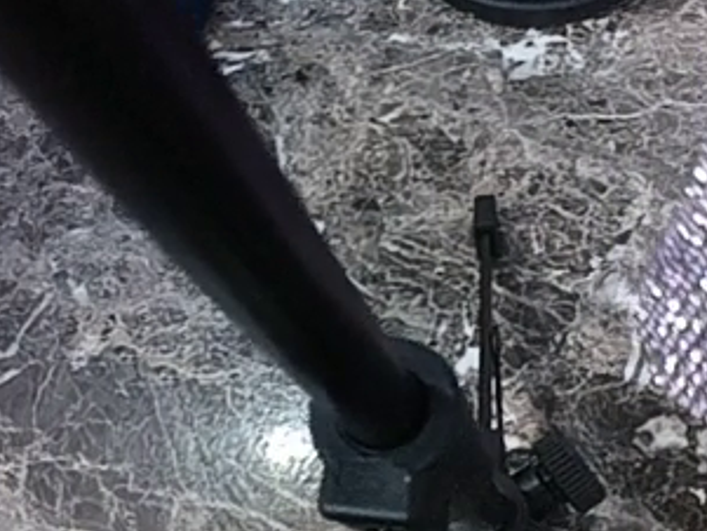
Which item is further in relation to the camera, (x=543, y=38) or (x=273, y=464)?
(x=543, y=38)

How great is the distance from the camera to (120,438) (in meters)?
0.279

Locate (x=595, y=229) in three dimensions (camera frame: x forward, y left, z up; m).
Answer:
(0.269, -0.083, 0.012)

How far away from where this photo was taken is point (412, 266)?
0.921 feet

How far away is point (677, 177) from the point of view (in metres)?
0.269

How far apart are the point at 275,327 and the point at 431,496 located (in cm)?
3.9

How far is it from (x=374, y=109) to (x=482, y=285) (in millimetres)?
98

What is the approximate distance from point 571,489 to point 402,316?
0.318 ft

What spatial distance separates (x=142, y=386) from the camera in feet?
0.939

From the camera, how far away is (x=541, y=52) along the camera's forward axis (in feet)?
1.008

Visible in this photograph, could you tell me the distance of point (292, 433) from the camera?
0.869 ft

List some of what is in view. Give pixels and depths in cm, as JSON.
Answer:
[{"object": "tripod stand", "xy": [170, 142], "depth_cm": 4.8}]

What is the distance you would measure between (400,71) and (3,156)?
193mm

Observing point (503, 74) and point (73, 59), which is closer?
point (73, 59)

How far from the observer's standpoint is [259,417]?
10.64 inches

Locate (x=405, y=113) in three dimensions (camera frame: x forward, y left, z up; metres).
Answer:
(0.311, -0.020, 0.059)

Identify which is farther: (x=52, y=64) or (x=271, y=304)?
(x=271, y=304)

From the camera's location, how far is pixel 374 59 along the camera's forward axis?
32.7cm
